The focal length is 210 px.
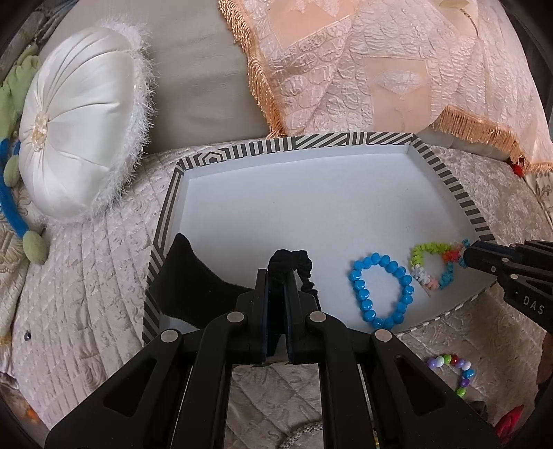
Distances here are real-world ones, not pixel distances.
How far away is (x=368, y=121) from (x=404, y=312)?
262mm

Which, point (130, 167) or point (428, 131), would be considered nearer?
point (130, 167)

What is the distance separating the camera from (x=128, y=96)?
0.195m

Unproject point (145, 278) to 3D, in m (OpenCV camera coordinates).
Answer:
(-0.134, 0.054, 0.190)

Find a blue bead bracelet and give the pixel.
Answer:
[380, 290]

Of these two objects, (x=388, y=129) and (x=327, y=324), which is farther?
(x=388, y=129)

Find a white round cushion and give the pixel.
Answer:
[80,117]

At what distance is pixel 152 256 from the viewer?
15.9 centimetres

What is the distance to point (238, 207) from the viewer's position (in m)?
0.224

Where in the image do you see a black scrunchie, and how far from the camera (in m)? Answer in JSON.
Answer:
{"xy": [294, 261], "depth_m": 0.146}

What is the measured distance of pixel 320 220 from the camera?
20.4 cm

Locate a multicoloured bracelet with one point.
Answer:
[434,266]

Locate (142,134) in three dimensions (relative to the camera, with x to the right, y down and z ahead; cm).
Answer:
(-17.4, -12.1, 22.4)

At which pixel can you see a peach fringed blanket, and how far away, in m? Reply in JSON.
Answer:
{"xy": [380, 69], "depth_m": 0.213}

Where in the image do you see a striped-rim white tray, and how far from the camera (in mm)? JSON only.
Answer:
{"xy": [346, 142], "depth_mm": 247}

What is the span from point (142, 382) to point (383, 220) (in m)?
0.223

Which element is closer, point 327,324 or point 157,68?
point 327,324

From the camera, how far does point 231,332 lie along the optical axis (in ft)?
0.232

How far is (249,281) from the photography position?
17.4 cm

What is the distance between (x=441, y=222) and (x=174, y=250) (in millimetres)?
266

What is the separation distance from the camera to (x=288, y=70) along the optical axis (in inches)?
9.06

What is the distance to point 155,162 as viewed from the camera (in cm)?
33.2

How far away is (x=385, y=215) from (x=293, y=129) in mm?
187
